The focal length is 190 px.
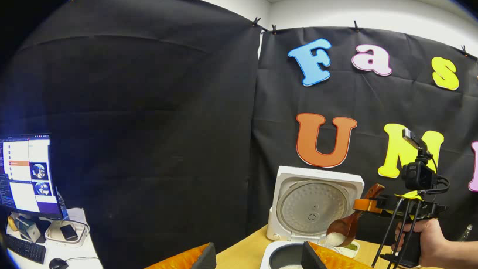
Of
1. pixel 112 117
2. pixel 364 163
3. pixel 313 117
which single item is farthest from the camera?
pixel 313 117

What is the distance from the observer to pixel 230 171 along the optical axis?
928 mm

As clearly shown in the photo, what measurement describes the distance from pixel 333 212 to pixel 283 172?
0.597 ft

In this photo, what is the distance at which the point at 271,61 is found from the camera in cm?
103.9

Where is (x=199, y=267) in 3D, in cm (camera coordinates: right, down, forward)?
(-3.0, 9.4, 8.9)

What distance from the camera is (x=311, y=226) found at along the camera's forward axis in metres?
0.405

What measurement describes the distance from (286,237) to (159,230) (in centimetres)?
57.0

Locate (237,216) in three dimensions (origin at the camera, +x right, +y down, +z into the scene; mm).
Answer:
(-15, 509, 947)

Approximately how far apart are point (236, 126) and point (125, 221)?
726 mm

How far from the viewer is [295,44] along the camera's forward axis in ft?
3.225

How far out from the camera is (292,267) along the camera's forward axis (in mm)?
375

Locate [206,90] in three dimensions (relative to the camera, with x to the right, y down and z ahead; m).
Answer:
(-0.154, -0.235, 0.844)

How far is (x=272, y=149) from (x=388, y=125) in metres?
0.612

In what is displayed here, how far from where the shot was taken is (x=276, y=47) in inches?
41.01

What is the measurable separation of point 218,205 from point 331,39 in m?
1.227

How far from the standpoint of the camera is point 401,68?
0.631 m

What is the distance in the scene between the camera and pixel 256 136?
1.011 m

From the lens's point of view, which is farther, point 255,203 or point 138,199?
point 255,203

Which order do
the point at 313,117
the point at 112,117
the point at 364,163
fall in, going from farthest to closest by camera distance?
1. the point at 313,117
2. the point at 364,163
3. the point at 112,117

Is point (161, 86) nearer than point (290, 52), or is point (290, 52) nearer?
point (161, 86)

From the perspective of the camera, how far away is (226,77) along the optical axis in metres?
0.914

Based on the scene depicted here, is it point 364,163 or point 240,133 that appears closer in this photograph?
point 364,163

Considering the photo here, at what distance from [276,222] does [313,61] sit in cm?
93.3
